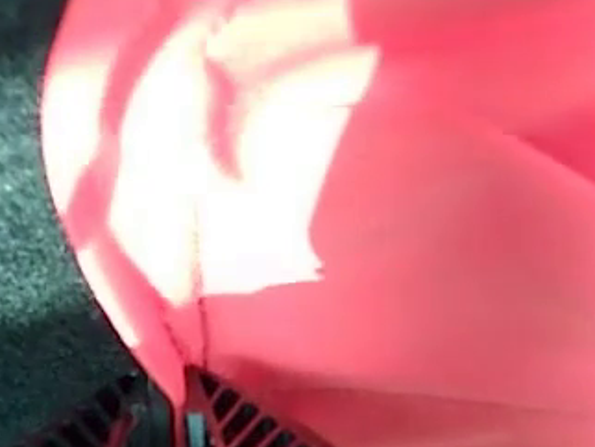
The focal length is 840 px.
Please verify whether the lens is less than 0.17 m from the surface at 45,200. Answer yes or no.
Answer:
Yes.
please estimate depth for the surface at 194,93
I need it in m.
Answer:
About 0.104 m.
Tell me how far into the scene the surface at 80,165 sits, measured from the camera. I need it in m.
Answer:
About 0.107 m.
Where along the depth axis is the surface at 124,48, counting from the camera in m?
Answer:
About 0.097 m.
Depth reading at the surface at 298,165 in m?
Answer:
About 0.113 m.
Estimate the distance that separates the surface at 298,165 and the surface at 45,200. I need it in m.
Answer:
About 0.036 m.
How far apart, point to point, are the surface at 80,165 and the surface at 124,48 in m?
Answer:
About 0.018 m.
